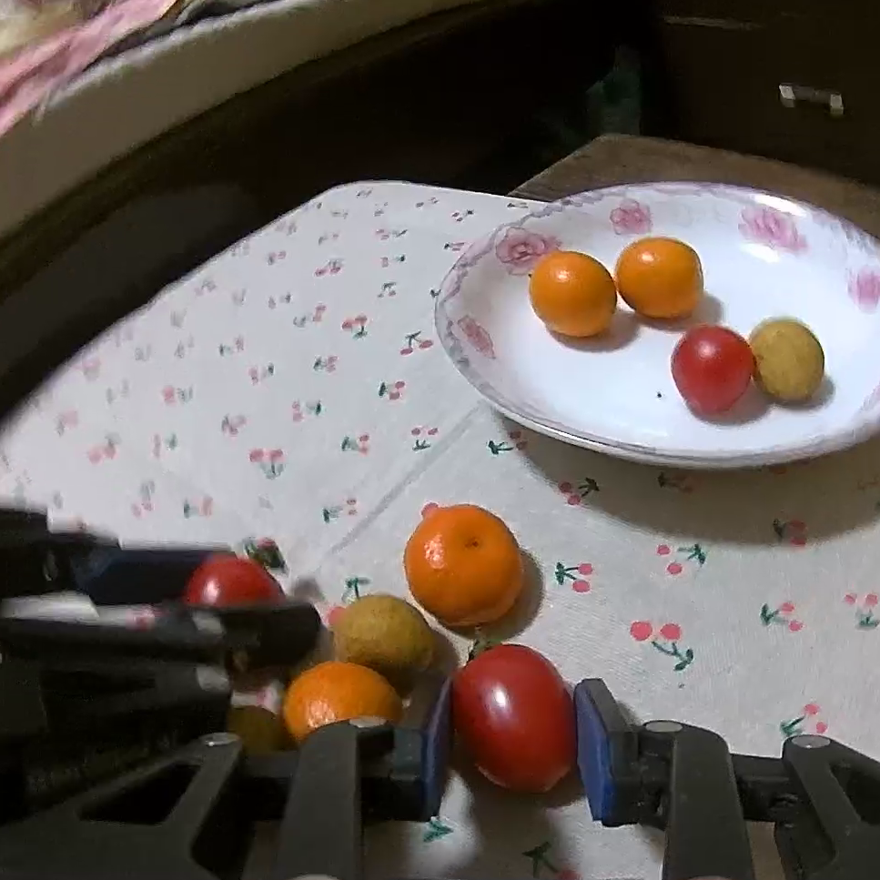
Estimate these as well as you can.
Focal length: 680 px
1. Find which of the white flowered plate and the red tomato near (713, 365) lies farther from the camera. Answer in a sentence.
As for the white flowered plate and the red tomato near (713, 365), the farther away is the white flowered plate.
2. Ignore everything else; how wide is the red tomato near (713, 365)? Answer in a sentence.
The estimated width of the red tomato near (713, 365) is 2.7 centimetres.
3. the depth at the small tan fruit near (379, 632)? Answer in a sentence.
In camera coordinates, the small tan fruit near (379, 632) has a depth of 17.1 centimetres.
